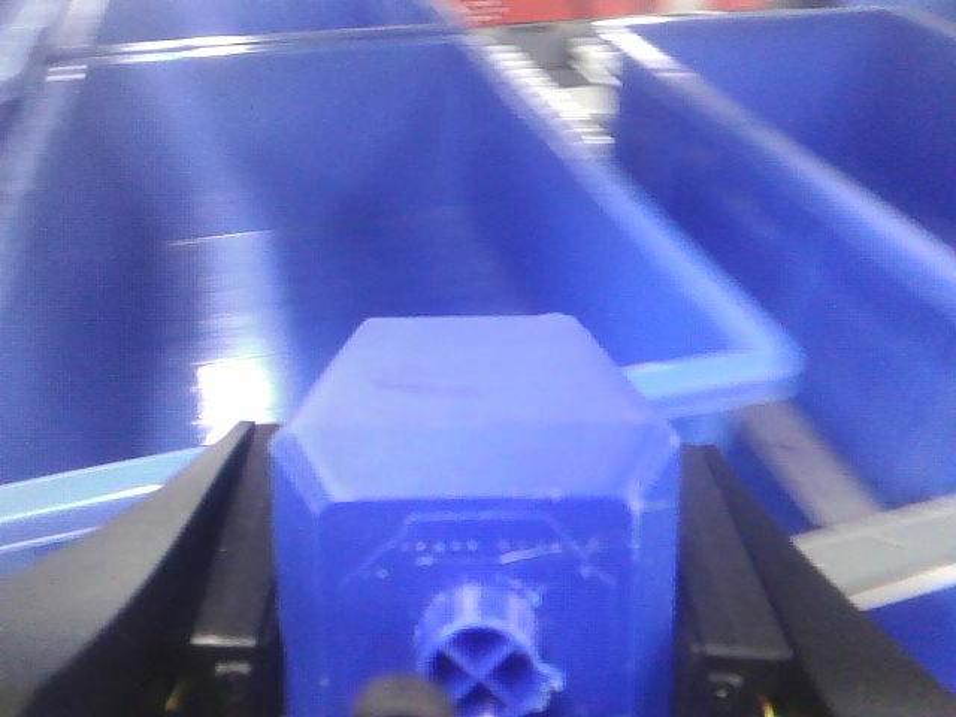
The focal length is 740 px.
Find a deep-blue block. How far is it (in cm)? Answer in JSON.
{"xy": [475, 447], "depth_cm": 7.8}
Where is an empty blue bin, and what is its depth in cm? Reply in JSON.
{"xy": [345, 196], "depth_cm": 70.1}
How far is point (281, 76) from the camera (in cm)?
63.0
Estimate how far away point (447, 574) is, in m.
0.073
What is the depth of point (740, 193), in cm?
50.6
